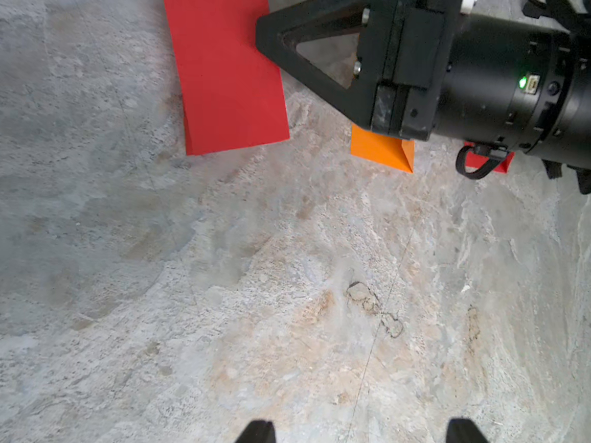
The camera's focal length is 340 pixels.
[request] What depth would a depth sensor at the camera report for the surface at (160,157)?
[reply] 0.223m
[request] camera to the surface at (502,412) distance pls
[reply] 0.273m
[request] Based on this photo, what's the distance between the surface at (364,6) and the surface at (331,303)?
[reply] 0.168m
[request] How far is the surface at (276,99) located from the surface at (160,157)?
[reply] 0.077m
